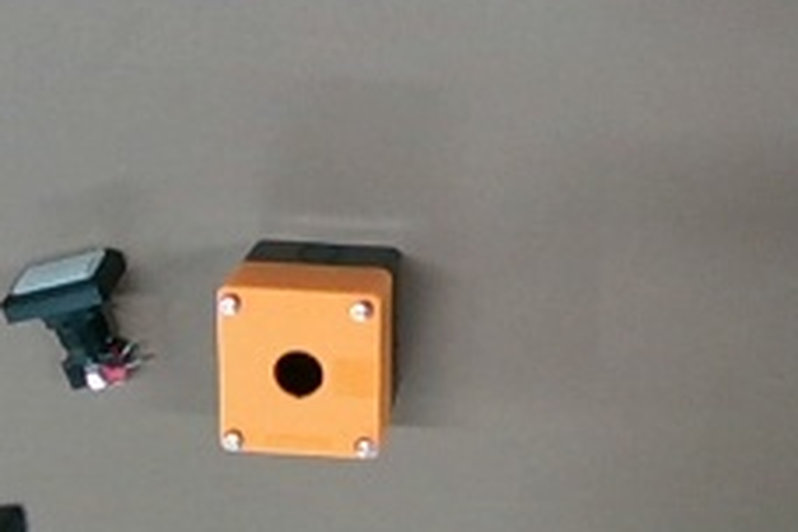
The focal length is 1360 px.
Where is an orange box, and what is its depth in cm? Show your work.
Location: (306, 309)
Opposite edges: (300, 452), (311, 242)
Size in the image = sqrt((311 - 300)**2 + (452 - 242)**2) = 210 px
True size ~ 9.5 cm
Depth = focal length * true size / size in the image = 1360 * 9.5 / 210 = 61.5 cm
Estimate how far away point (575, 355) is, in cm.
64.7
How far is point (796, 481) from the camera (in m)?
0.653
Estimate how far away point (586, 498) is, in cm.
66.2
